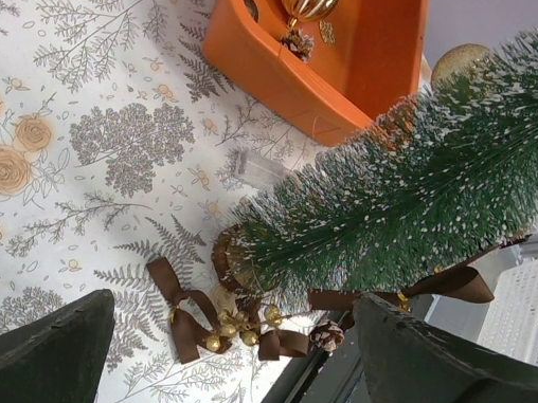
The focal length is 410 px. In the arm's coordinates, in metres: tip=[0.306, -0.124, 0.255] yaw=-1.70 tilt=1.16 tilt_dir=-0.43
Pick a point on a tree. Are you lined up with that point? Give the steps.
Tree: at (454, 170)
Where the gripper would land, going straight down: (67, 317)
Offset right in the image ≈ 0.101 m
Offset up in the image ≈ 0.063 m
Image right, in the arm's axes = (cos(yaw), sin(yaw)) = (cos(-1.70), sin(-1.70)) = (-0.129, -0.992)
Image up, in the arm's axes = (-sin(yaw), cos(yaw)) = (0.992, -0.129)
Move = offset right · image right + offset up · image up = 0.101 · (-0.129, -0.992) + 0.063 · (0.992, -0.129) = (0.049, -0.108) m
Goal = tip + move = (0.306, -0.124) + (0.049, -0.108) = (0.355, -0.232) m
Length of the move = √(0.049² + (-0.108)²) = 0.119 m
Lined up (within 0.02 m)? 0.119 ≥ 0.02, so no
